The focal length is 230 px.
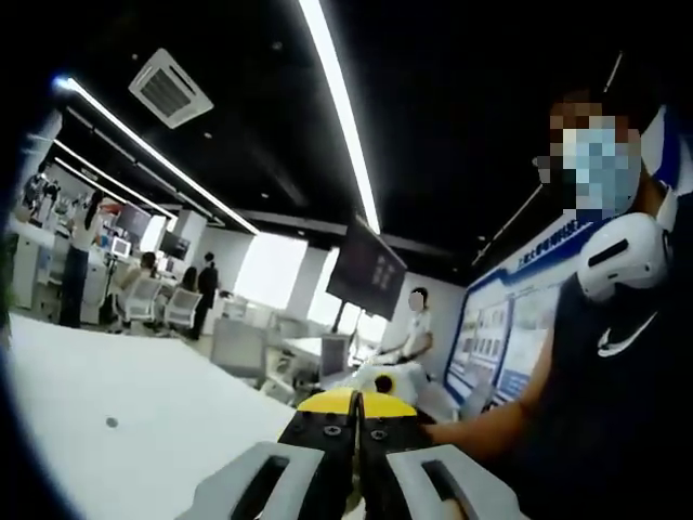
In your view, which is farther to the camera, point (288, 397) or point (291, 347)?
point (291, 347)

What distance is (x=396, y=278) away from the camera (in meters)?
1.27

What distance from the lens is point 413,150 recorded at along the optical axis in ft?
6.21

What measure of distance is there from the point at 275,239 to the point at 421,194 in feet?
12.54

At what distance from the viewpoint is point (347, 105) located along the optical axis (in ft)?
3.99

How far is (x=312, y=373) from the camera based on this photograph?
2.13m

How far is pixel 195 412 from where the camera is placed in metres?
0.48

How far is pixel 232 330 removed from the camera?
1385 millimetres

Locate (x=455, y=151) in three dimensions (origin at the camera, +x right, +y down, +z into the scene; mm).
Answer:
(888, -1195, 1721)

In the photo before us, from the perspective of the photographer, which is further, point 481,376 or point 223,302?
point 223,302

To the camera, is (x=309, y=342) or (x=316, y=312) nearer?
(x=309, y=342)

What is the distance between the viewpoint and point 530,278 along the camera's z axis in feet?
6.04

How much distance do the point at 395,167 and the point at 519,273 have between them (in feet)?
5.96

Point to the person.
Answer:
[606, 358]

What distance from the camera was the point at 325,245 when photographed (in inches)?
200.68

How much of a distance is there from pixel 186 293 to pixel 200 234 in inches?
142.61

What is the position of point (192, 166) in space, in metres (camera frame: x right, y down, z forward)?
(-2.827, -1.951, 2.743)

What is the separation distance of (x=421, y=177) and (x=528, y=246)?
1.44 metres
